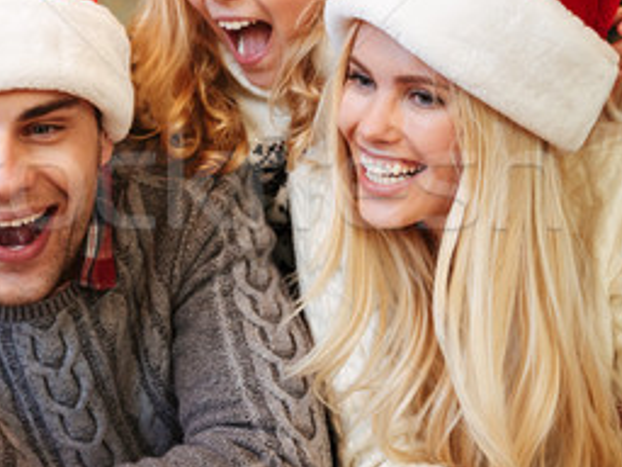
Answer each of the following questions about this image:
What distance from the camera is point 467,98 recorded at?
1.27 m

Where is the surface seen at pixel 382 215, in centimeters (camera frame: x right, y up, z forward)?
(6, 2, 128)

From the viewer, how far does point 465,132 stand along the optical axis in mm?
1266

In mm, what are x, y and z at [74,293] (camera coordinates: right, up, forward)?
(-211, -53, 1275)

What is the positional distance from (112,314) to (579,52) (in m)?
0.47

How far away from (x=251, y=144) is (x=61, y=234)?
0.40 metres

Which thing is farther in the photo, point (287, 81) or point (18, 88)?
point (287, 81)

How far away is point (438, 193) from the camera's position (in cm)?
128

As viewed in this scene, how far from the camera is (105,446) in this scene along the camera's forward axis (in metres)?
1.30

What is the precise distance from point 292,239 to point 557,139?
0.33 m

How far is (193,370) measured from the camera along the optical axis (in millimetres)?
1299

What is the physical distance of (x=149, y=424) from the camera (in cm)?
134

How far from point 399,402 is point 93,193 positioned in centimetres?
33

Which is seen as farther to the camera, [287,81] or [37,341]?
[287,81]

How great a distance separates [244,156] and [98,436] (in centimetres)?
36

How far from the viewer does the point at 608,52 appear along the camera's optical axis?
131cm

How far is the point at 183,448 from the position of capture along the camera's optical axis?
1.23 metres

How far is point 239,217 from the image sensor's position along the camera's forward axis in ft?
4.52

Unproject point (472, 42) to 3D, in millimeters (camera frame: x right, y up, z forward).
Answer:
(137, 162, 1228)

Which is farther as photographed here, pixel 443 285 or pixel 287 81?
pixel 287 81

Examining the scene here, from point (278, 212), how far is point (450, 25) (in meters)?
0.35
